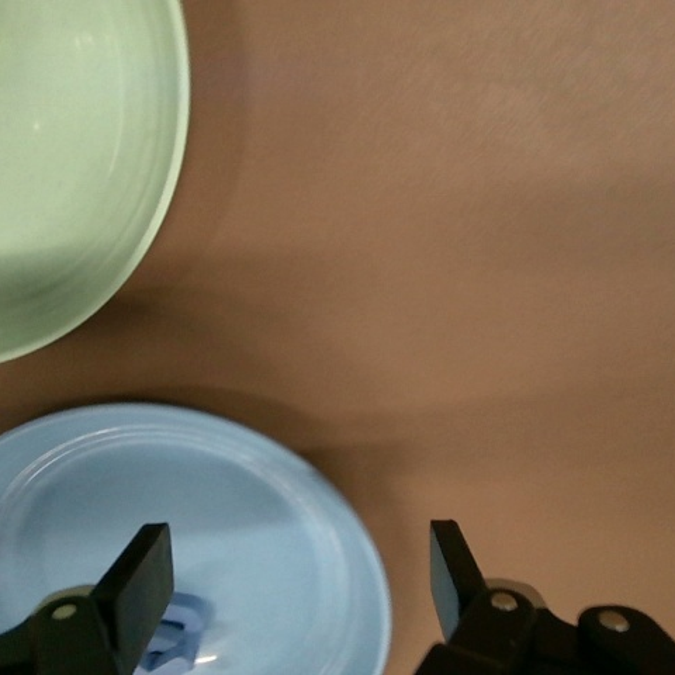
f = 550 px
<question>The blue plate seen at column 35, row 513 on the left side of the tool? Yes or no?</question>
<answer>yes</answer>
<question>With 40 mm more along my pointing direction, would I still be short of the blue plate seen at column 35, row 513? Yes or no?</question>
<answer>yes</answer>
